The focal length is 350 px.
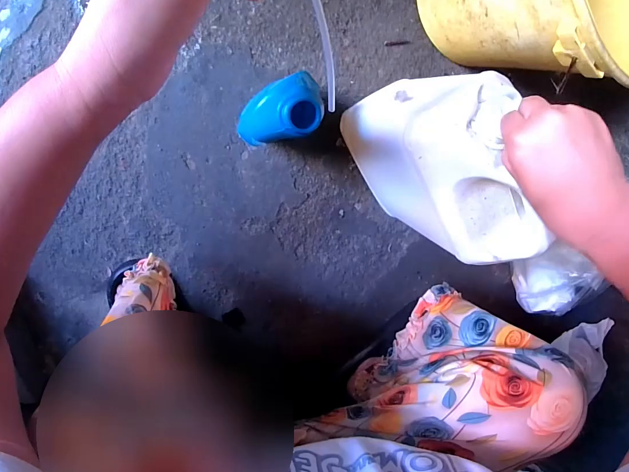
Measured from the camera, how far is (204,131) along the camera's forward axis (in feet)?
1.375

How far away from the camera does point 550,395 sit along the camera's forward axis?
229 mm

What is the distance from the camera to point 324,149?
1.532 feet

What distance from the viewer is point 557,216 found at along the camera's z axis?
0.162 meters

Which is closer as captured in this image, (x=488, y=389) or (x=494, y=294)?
(x=488, y=389)

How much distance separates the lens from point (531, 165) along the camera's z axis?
16.3cm

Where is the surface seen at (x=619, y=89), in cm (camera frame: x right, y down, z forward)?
(58.2, -27.6, 44.6)

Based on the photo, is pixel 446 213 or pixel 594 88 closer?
pixel 446 213

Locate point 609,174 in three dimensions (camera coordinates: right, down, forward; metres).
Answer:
(0.160, -0.030, 0.141)

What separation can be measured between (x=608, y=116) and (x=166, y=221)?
81.1 cm

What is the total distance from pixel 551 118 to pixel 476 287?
52.6cm

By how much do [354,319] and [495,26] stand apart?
47.8 cm

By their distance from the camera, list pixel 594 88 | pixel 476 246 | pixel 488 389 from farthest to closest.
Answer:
pixel 594 88
pixel 476 246
pixel 488 389

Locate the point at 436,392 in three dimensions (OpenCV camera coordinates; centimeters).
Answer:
(11.5, 15.9, 31.4)

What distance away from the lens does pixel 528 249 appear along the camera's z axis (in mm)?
304

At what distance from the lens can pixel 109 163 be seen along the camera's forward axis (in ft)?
1.320

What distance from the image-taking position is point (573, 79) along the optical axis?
535 millimetres

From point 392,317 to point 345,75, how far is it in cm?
40.3

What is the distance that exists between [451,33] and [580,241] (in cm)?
35.8

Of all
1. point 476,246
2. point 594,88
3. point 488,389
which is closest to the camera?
point 488,389

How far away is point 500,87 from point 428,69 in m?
0.263

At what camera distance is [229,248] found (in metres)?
0.481
